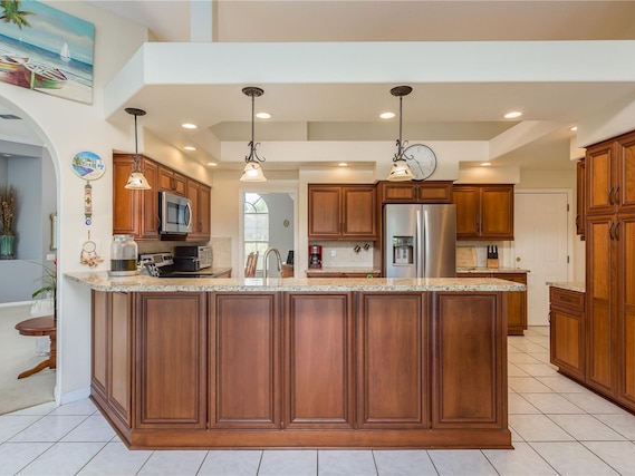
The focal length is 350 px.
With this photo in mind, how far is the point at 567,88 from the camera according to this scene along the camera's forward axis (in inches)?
96.8

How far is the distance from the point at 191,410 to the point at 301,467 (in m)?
0.79

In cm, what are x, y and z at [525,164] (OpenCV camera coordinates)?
(292, -104, 498)

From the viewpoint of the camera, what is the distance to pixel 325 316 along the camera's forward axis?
90.3 inches

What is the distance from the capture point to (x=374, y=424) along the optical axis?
2279mm

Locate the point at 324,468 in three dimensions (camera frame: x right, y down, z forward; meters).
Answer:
(0.04, 1.34, 2.06)

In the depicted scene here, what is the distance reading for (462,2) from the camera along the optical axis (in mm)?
2908

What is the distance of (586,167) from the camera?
3.08 meters

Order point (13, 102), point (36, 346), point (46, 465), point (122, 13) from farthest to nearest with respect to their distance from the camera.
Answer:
point (36, 346) > point (122, 13) > point (13, 102) > point (46, 465)

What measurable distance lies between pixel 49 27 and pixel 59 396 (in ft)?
9.66

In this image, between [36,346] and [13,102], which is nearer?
[13,102]

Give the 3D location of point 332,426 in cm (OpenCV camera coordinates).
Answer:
(9, 121, 228)

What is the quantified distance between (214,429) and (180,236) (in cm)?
263

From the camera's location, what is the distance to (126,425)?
7.74 feet

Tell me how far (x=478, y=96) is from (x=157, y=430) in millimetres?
3183

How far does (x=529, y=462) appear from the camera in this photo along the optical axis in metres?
2.11

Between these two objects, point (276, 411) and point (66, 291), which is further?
point (66, 291)

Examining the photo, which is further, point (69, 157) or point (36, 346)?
point (36, 346)

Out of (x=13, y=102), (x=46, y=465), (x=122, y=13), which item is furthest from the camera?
(x=122, y=13)

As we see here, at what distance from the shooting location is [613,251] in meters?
2.78

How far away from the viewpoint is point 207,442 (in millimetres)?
2283

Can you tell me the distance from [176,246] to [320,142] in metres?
2.47

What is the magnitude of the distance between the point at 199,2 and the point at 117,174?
5.39 feet
